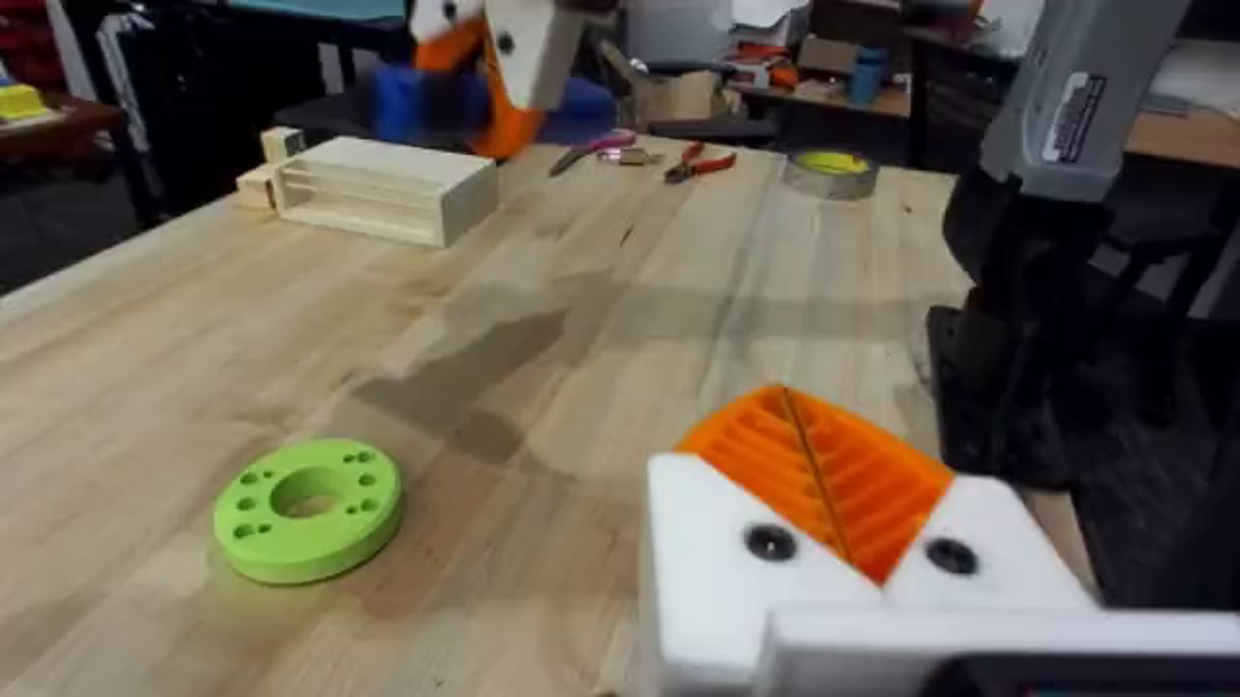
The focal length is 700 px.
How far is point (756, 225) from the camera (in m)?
0.725
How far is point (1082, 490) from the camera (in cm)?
41.4
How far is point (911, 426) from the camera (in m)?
0.456
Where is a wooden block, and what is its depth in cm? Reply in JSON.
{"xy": [398, 192], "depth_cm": 64.9}
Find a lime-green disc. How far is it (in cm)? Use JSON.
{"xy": [307, 506], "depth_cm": 37.3}
